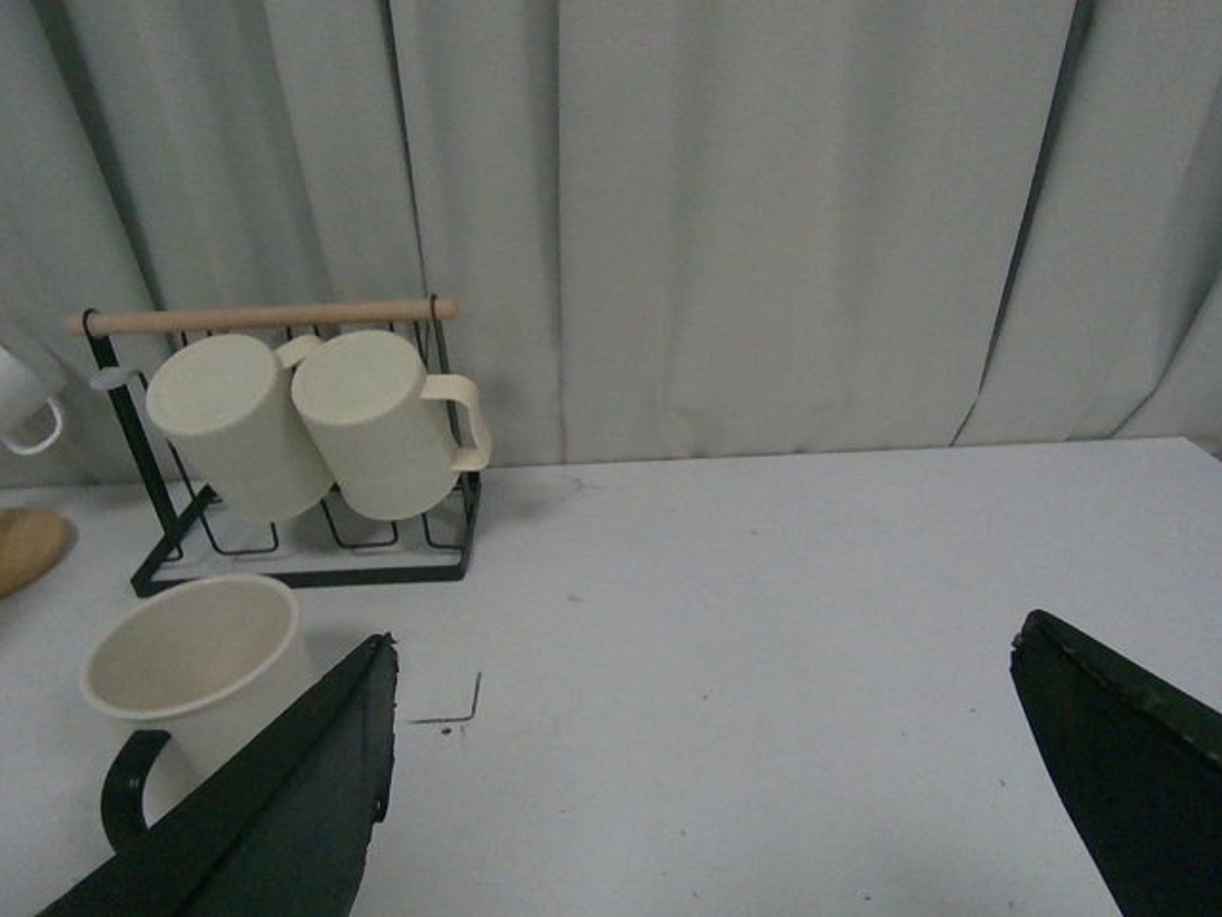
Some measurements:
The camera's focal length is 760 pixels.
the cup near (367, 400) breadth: 9.3 cm
